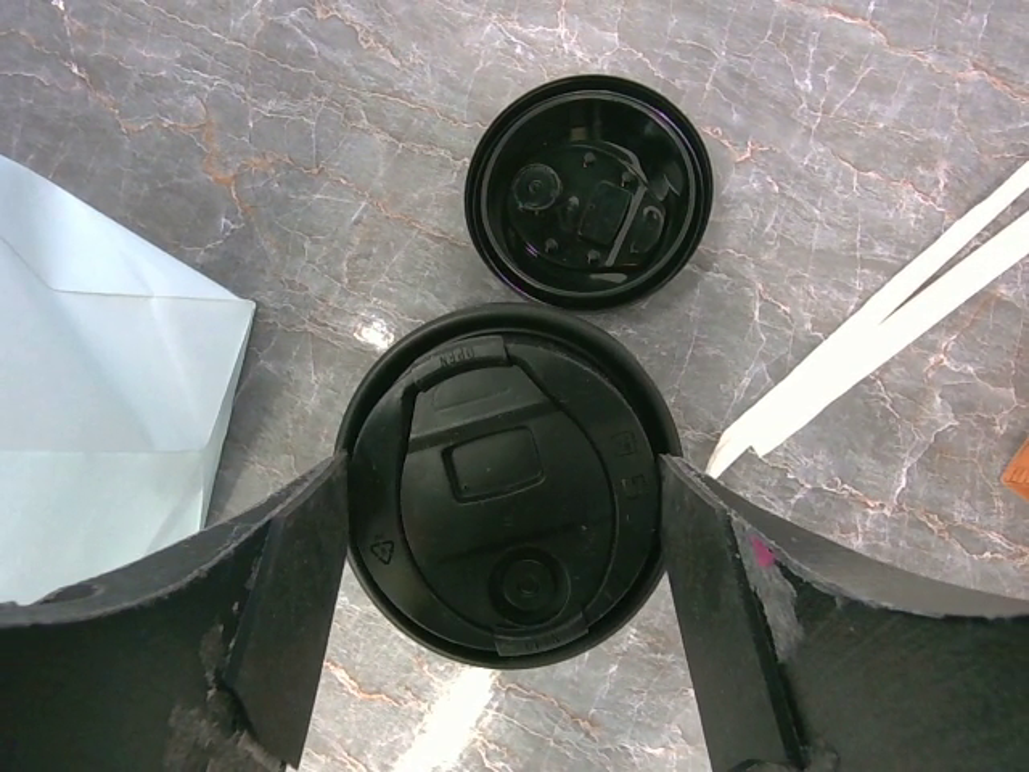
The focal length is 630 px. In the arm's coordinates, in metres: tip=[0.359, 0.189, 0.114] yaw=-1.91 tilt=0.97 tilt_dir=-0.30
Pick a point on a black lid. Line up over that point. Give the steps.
Black lid: at (505, 435)
Going straight down, the gripper lands at: (503, 475)
Error right in the image: about 0.001 m
Error up in the image: about 0.010 m
Image right, in the arm's axes = (cos(yaw), sin(yaw)) = (cos(-1.91), sin(-1.91)) = (-0.333, -0.943)
Image up, in the arm's axes = (-sin(yaw), cos(yaw)) = (0.943, -0.333)
Move = error right * image right + error up * image up = 0.001 * (-0.333, -0.943) + 0.010 * (0.943, -0.333) = (0.009, -0.004) m
New position = tip + move = (0.359, 0.189) + (0.009, -0.004) = (0.368, 0.185) m
Distance to move = sqrt(0.009^2 + (-0.004)^2) = 0.010 m
Lined up to begin with (within 0.02 m)? 0.010 < 0.02, so yes
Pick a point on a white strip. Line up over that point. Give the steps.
White strip: at (447, 727)
Going straight down, the gripper lands at: (503, 475)
Error right in the image: about -0.029 m
Error up in the image: about -0.101 m
Image right, in the arm's axes = (cos(yaw), sin(yaw)) = (cos(-1.91), sin(-1.91)) = (-0.333, -0.943)
Image up, in the arm's axes = (-sin(yaw), cos(yaw)) = (0.943, -0.333)
Move = error right * image right + error up * image up = -0.029 * (-0.333, -0.943) + (-0.101) * (0.943, -0.333) = (-0.086, 0.061) m
New position = tip + move = (0.359, 0.189) + (-0.086, 0.061) = (0.273, 0.250) m
Distance to move = sqrt((-0.086)^2 + 0.061^2) = 0.105 m
Lined up to begin with (within 0.02 m)? 0.105 >= 0.02, so no
